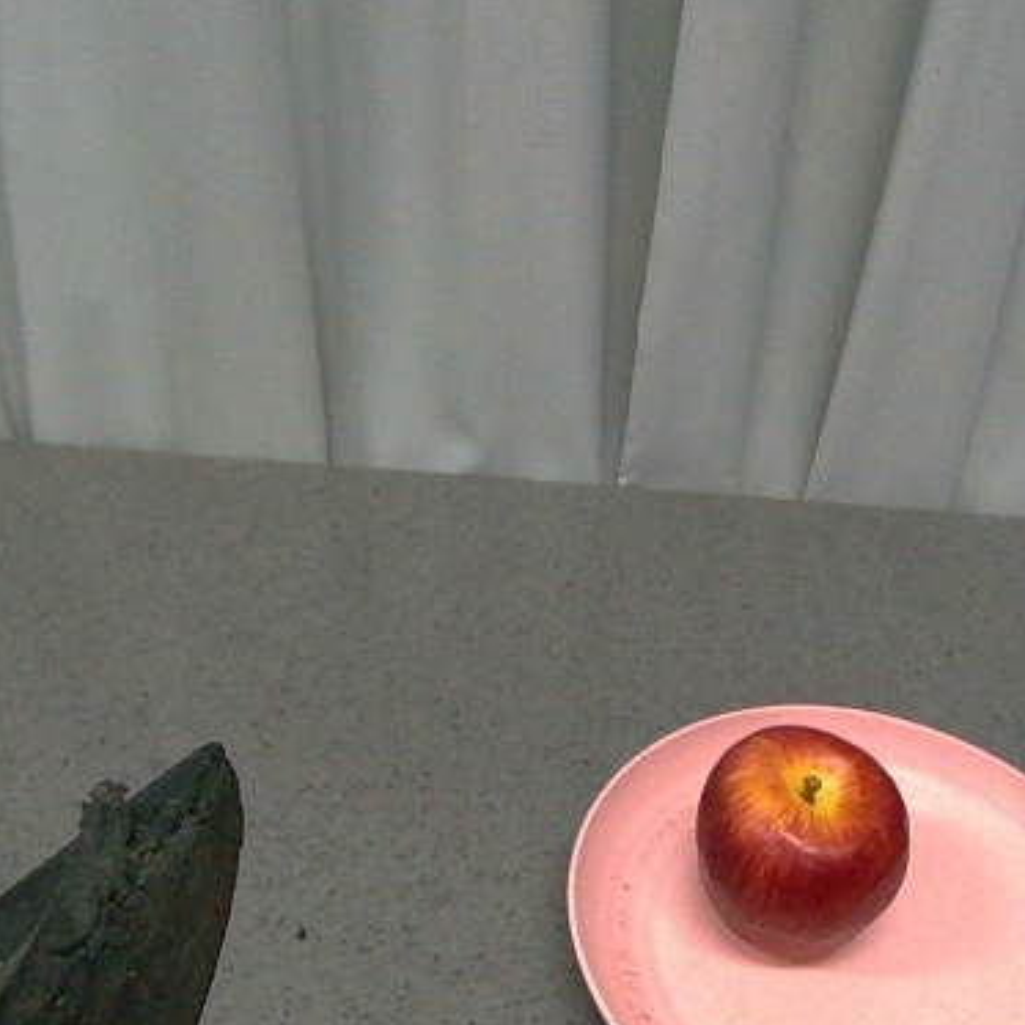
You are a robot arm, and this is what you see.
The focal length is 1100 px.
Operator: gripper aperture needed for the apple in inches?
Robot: ~3.1 inches
